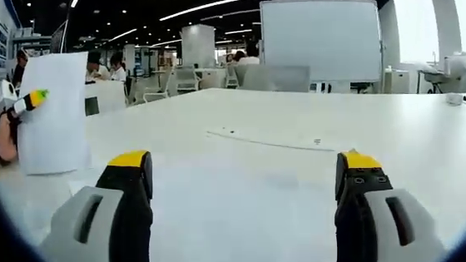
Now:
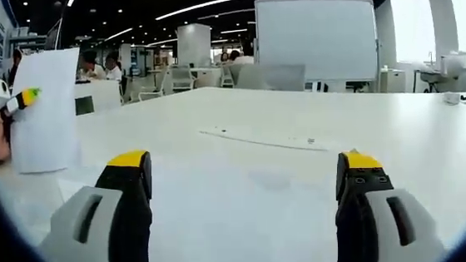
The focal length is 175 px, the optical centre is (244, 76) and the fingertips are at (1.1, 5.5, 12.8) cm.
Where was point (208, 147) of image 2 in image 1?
[212, 148]
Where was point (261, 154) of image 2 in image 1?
[268, 154]
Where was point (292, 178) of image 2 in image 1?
[296, 178]
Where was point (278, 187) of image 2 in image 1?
[281, 187]
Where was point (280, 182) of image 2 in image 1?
[284, 182]
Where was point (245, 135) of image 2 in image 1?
[252, 135]
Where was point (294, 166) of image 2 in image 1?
[301, 166]
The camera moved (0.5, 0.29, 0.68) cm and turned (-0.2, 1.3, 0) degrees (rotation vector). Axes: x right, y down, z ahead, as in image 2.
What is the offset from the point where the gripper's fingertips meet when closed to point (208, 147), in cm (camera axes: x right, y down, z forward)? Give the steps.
Same point in image 1: (212, 148)
Lens distortion: small
Corrected for the turn = (212, 148) rotated by (0.2, -1.3, 0) degrees = (208, 148)
Disparity in y = 148 − 147 = 1 px, too small to triangulate
Depth by eye ≈ 31.8 cm
Right of the camera ≈ -7.0 cm
Down from the camera ≈ 13.9 cm
Offset = (right, down, depth) − fingertips = (-7.0, 13.9, 31.8) − (1.1, 5.5, 12.8) = (-8.1, 8.4, 19.0) cm
Between the fingers? no
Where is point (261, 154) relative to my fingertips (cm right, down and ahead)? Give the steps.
Same point in image 1: (268, 154)
Lens distortion: small
Corrected for the turn = (268, 154) rotated by (0.2, -1.3, 0) degrees = (264, 153)
Disparity in x = 264 − 261 = 3 px, too small to triangulate
Depth by eye ≈ 29.0 cm
Right of the camera ≈ 3.1 cm
Down from the camera ≈ 13.8 cm
Offset = (right, down, depth) − fingertips = (3.1, 13.8, 29.0) − (1.1, 5.5, 12.8) = (2.0, 8.3, 16.2) cm
Between the fingers? no
